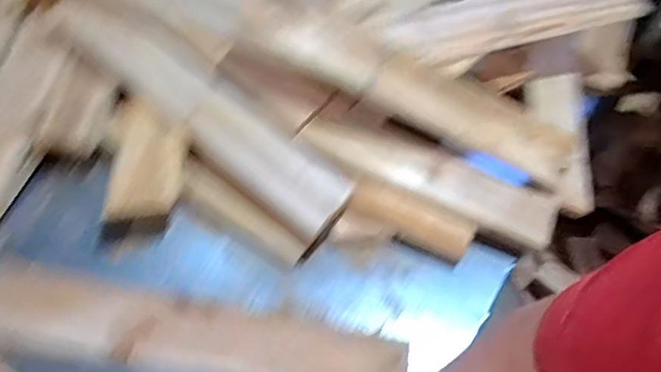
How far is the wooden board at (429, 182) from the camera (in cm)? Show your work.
Edge pixels: (306, 127), (553, 228)
True size: about 36.5 cm
Apparent size = sqrt((553 - 306)^2 + (228 - 127)^2) = 267 px
Focal length: about 520 px
Distance from the camera = focal length * true size / apparent size = 520 * 36.5 / 267 = 71.1 cm
